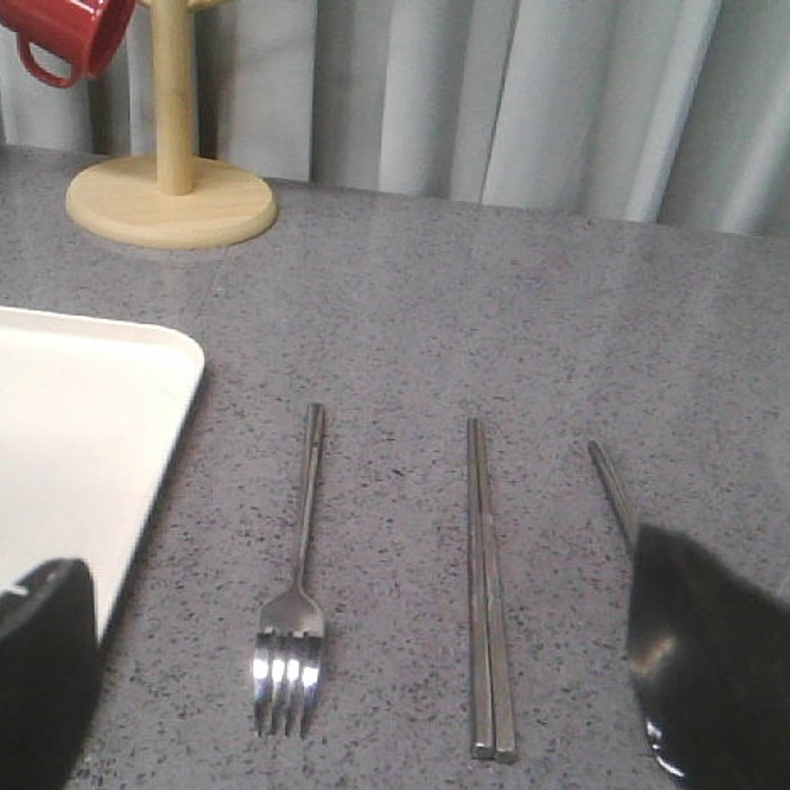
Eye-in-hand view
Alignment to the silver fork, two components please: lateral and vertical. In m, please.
left by 0.028 / down by 0.128

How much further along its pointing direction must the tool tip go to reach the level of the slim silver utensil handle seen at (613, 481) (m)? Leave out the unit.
0.263

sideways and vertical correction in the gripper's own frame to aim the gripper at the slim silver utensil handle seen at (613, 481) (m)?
right by 0.120 / down by 0.114

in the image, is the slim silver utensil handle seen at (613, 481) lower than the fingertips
no

